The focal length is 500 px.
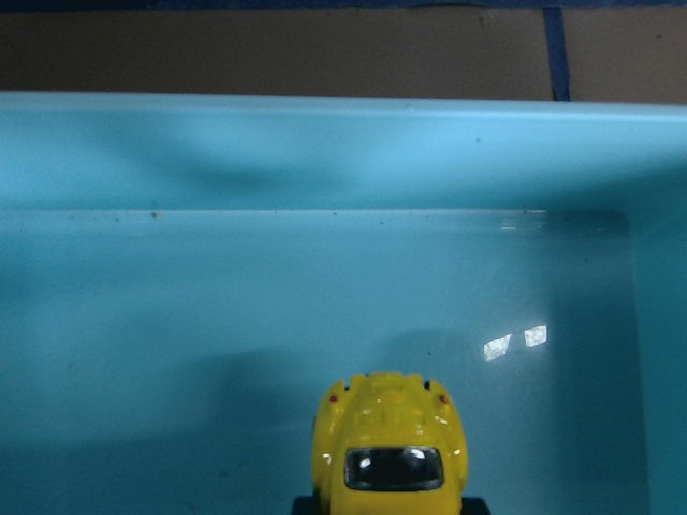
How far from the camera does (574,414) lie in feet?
0.759

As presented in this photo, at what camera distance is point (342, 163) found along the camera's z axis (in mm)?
172

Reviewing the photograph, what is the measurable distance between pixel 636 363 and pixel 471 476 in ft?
0.315

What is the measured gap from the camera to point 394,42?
0.247m

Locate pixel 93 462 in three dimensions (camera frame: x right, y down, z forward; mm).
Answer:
(-106, 88, 210)

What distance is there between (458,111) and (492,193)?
3.37 inches

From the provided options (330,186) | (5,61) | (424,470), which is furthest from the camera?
(5,61)

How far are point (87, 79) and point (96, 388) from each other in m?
0.141

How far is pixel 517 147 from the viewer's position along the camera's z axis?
0.160 metres

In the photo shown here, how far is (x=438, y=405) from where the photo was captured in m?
0.152

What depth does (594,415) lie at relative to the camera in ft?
0.762

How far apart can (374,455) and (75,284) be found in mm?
157

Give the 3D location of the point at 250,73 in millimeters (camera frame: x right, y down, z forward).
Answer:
(-45, -88, 238)

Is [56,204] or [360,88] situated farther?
[360,88]

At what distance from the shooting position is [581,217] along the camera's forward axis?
0.243 metres

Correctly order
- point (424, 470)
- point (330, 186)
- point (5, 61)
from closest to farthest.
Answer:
point (424, 470) < point (330, 186) < point (5, 61)

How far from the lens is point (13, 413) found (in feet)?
0.685

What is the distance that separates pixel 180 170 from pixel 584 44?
0.704ft

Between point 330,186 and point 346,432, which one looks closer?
point 346,432

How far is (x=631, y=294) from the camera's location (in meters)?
0.241

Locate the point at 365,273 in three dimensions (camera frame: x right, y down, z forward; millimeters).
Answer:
(10, 8, 230)

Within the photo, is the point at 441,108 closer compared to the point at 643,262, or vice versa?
the point at 441,108

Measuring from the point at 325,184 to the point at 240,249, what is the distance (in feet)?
0.187
